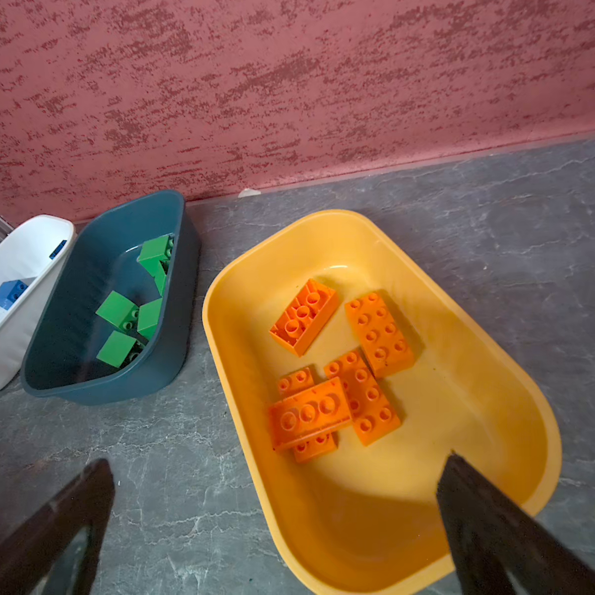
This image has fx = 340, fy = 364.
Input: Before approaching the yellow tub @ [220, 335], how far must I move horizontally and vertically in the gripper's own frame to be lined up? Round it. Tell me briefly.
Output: Move the gripper 4 centimeters left and 8 centimeters down.
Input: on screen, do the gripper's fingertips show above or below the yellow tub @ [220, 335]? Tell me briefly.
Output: In the image, the gripper's fingertips are below the yellow tub @ [220, 335].
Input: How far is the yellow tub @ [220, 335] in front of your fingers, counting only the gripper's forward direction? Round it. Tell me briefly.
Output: 18 centimeters ahead.
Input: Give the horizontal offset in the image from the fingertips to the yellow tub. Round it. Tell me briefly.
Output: 4 centimeters left, approximately.
